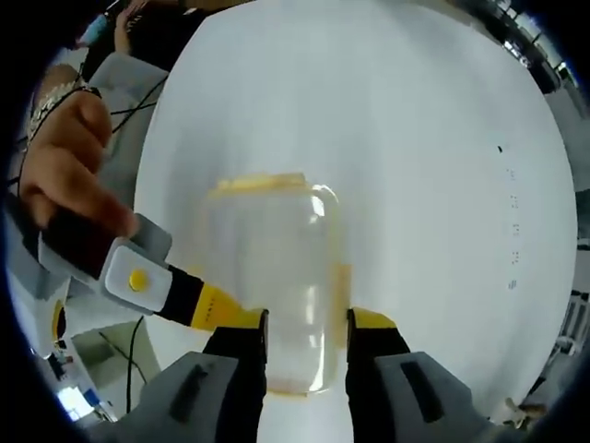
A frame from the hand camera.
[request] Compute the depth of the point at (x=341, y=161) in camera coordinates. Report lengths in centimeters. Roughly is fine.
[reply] 20 cm
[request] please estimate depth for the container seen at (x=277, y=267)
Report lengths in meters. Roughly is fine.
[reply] 0.20 m
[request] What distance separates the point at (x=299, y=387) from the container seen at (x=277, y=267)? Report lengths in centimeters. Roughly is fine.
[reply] 17 cm
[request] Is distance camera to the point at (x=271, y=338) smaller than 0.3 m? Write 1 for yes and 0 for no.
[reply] 1
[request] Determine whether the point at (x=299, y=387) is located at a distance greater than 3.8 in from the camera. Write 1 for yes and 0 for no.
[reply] 1
